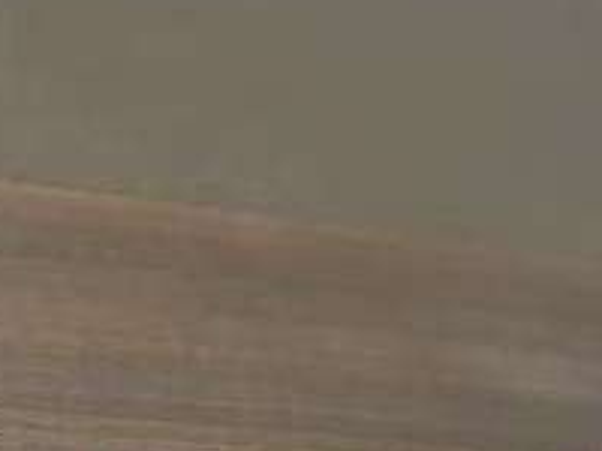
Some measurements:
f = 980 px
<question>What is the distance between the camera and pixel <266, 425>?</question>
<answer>Looks like 425 mm.</answer>
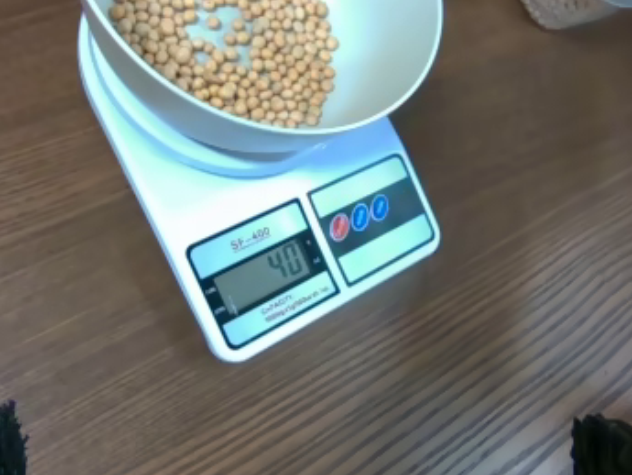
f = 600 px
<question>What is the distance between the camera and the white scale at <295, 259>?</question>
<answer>Looks like 308 mm.</answer>
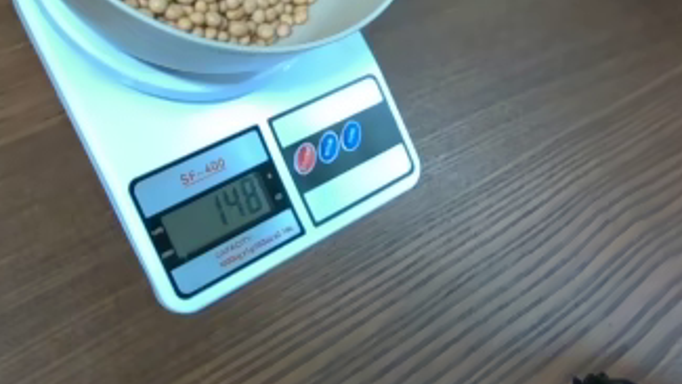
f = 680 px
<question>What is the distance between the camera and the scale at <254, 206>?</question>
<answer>Looks like 305 mm.</answer>
